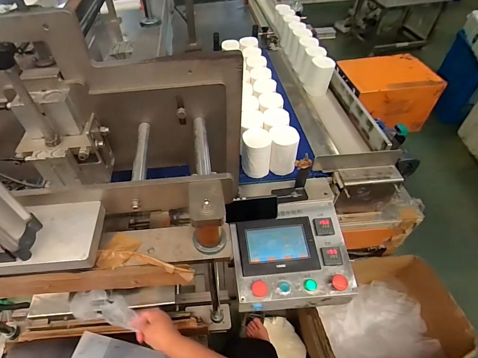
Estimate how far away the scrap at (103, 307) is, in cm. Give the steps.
Edge pixels: (68, 300), (136, 314)
True span: about 16.2 cm
Span in the image = sqrt((136 - 68)^2 + (314 - 300)^2) = 69 px
Focal length: about 280 px
Depth = focal length * true span / span in the image = 280 * 16.2 / 69 = 65.7 cm
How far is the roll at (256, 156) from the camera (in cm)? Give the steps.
Edge pixels: (257, 127), (255, 178)
True span: about 15.6 cm
Span in the image = sqrt((257 - 255)^2 + (178 - 127)^2) = 51 px
Depth = focal length * true span / span in the image = 280 * 15.6 / 51 = 85.6 cm
